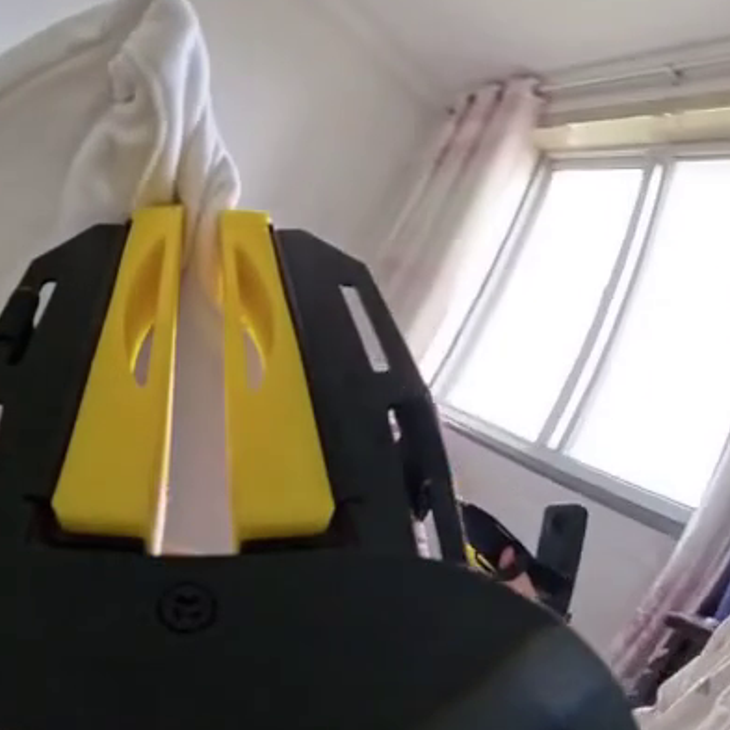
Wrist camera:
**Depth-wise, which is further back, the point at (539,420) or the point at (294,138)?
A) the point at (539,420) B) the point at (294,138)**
B

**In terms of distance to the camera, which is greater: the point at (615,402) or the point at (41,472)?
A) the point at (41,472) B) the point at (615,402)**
B

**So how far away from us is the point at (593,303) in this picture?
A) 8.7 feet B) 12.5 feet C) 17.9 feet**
A

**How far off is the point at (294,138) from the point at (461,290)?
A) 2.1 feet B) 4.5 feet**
B

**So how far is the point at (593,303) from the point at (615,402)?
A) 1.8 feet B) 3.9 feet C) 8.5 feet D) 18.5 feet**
A

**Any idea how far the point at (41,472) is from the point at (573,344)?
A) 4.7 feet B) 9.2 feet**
B

